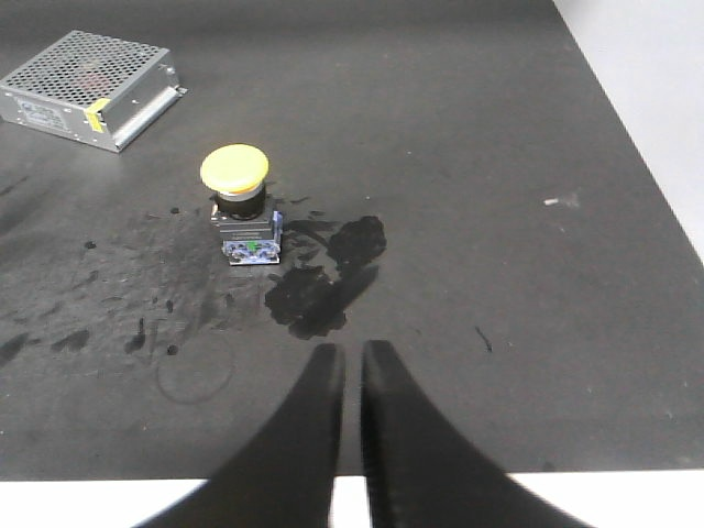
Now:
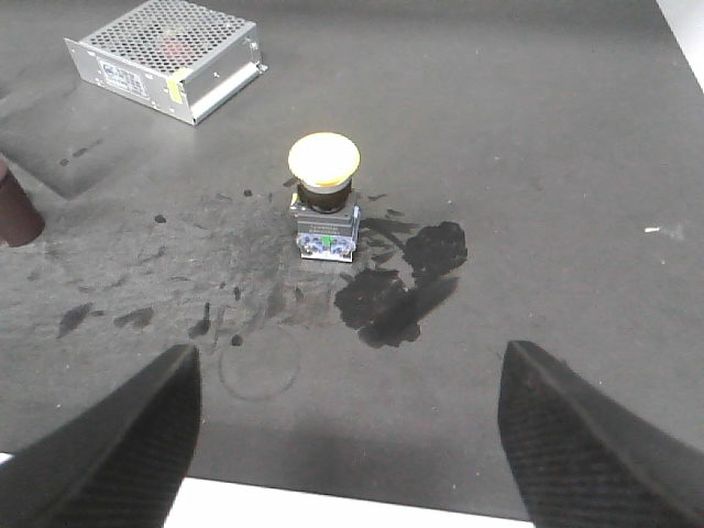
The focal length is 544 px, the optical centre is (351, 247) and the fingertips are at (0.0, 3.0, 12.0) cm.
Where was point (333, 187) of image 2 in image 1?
[245, 194]
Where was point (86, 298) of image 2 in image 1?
[22, 328]
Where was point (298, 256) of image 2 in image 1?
[227, 264]
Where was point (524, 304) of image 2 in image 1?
[439, 282]
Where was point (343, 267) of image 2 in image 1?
[271, 269]
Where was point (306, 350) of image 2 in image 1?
[240, 350]
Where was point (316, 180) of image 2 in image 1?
[229, 189]
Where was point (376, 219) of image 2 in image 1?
[300, 221]
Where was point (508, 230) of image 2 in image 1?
[422, 217]
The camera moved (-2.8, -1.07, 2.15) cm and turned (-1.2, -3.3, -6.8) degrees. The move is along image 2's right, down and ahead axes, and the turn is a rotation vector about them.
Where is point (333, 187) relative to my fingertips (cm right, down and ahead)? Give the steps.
Match in image 1: (245, 194)
Lens distortion: small
With the camera's turn undone = (245, 194) rotated by (1.2, 3.3, 6.8) degrees = (285, 173)
Shift in x = 285 - 333 = -48 px
Pixels from centre = 285 - 351 = -66 px
Depth = (focal length * move right - pixels from centre * move ahead) / shift = (544 * (-2.8) - (-66) * 2.15) / (-48) = (-1523.2 - (-141.9)) / (-48) = -1381.3 / (-48) = 28.8 cm
Right of the camera = (x - centre x) * depth / focal length = (333 - 351) * 28.8 / 544 = -1.0 cm
Down from the camera = (y - centre y) * depth / focal length = (187 - 247) * 28.8 / 544 = -3.2 cm
Offset = (right, down, depth) - fingertips = (-1.0, -3.2, 28.8) - (0.0, 3.0, 12.0) = (-1.0, -6.2, 16.8) cm
Between the fingers? no
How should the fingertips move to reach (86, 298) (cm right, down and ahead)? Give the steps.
Match in image 1: (22, 328)
Lens distortion: small
With the camera's turn undone = (22, 328) rotated by (1.2, 3.3, 6.8) degrees = (58, 278)
Shift in x = 58 - 86 = -28 px
Pixels from centre = 58 - 351 = -293 px
Depth = (focal length * move right - pixels from centre * move ahead) / shift = (544 * (-2.8) - (-293) * 2.15) / (-28) = (-1523.2 - (-629.95)) / (-28) = -893.25 / (-28) = 31.9 cm
Right of the camera: about -15.3 cm
Down from the camera: about 3.0 cm
Offset = (right, down, depth) - fingertips = (-15.3, 3.0, 31.9) - (0.0, 3.0, 12.0) = (-15.3, 0.0, 19.9) cm
Between the fingers? no
